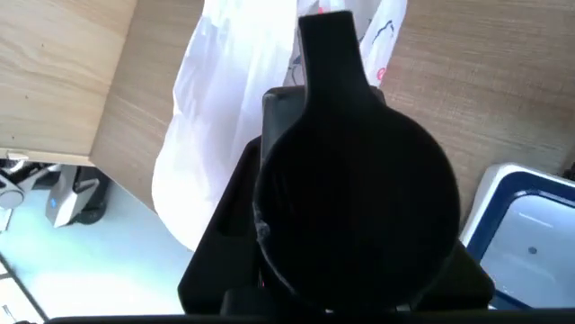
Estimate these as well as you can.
- From where this photo was taken, how far away is the spot at <159, 127>, in centimeters?
- Around 43.7 centimetres
- What distance separates the bag at <234, 126> from the camera, in centimeters?
- Around 34.9 centimetres
- Which is closer: the scanner at <531, 224>, the spot at <430, 55>?
- The scanner at <531, 224>
- Which is closer to the camera if you compare the box at <532, 245> and the spot at <107, 206>?
- The box at <532, 245>
- Which is closer to where the photo was taken from, the spot at <553, 82> or the spot at <121, 25>?
- The spot at <553, 82>
- Depth to the spot at <101, 272>, please. Report lengths in centimeters.
- Around 163.3 centimetres
- In three-dimensional space, how far apart are the bag at <234, 126> and the spot at <159, 127>, in centimeters?
- Around 15.6 centimetres
